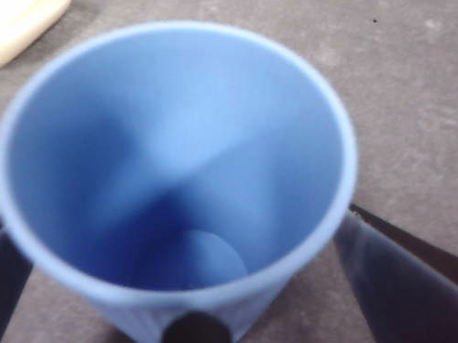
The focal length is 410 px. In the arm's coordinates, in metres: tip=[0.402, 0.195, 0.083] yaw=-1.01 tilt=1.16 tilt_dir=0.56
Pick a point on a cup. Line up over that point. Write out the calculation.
Cup: at (174, 184)
Where the gripper would land: (187, 279)
Error right in the picture: about -0.006 m
Error up in the picture: about 0.022 m
Picture right, in the arm's axes = (cos(yaw), sin(yaw)) = (cos(-1.01), sin(-1.01)) = (0.532, -0.847)
Picture up, in the arm's axes = (-sin(yaw), cos(yaw)) = (0.847, 0.532)
Move = error right * picture right + error up * picture up = -0.006 * (0.532, -0.847) + 0.022 * (0.847, 0.532) = (0.015, 0.017) m
New position = tip + move = (0.402, 0.195) + (0.015, 0.017) = (0.417, 0.212) m
Length of the move = sqrt(0.015^2 + 0.017^2) = 0.023 m
Already lined up (within 0.02 m)? 0.023 >= 0.02, so no
